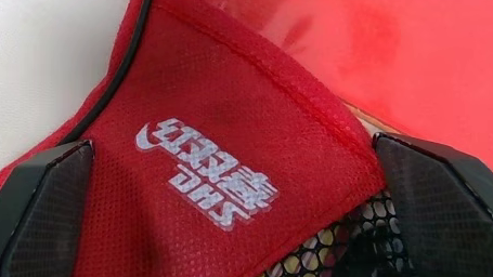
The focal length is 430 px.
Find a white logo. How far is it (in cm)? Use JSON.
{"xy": [230, 192], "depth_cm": 9.3}
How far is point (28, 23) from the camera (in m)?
0.137
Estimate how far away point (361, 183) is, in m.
0.094
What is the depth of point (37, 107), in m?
0.125
